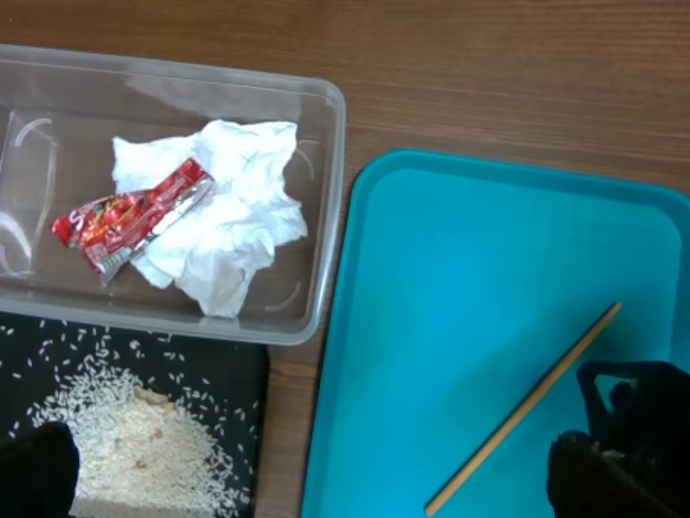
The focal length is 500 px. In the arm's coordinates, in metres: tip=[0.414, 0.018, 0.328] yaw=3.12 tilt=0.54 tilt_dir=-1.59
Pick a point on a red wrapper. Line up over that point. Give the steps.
Red wrapper: pixel (108, 227)
Where the gripper would land: (314, 347)
Offset right in the picture ≈ -0.170 m
Offset up in the picture ≈ 0.096 m
Picture right, in the arm's axes = (cos(yaw), sin(yaw)) = (cos(3.12), sin(3.12)) = (-1.000, 0.022)
Picture up, in the arm's axes = (-sin(yaw), cos(yaw)) = (-0.022, -1.000)
Move = offset right × picture right + offset up × picture up = -0.170 × (-1.000, 0.022) + 0.096 × (-0.022, -1.000) = (0.168, -0.100) m
Target = tip + move = (0.414, 0.018) + (0.168, -0.100) = (0.582, -0.082) m
Length of the move = √(0.168² + (-0.100)²) = 0.196 m
Already lined up (within 0.02 m)? 0.196 ≥ 0.02, so no
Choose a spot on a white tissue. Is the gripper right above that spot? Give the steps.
White tissue: pixel (207, 256)
Where the gripper would land: (314, 347)
Offset right in the picture ≈ -0.090 m
Offset up in the picture ≈ 0.074 m
Picture right, in the arm's axes = (cos(yaw), sin(yaw)) = (cos(3.12), sin(3.12)) = (-1.000, 0.022)
Picture up, in the arm's axes = (-sin(yaw), cos(yaw)) = (-0.022, -1.000)
Move = offset right × picture right + offset up × picture up = -0.090 × (-1.000, 0.022) + 0.074 × (-0.022, -1.000) = (0.088, -0.076) m
Target = tip + move = (0.414, 0.018) + (0.088, -0.076) = (0.502, -0.058) m
Length of the move = √(0.088² + (-0.076)²) = 0.116 m
Lined up (within 0.02 m)? 0.116 ≥ 0.02, so no
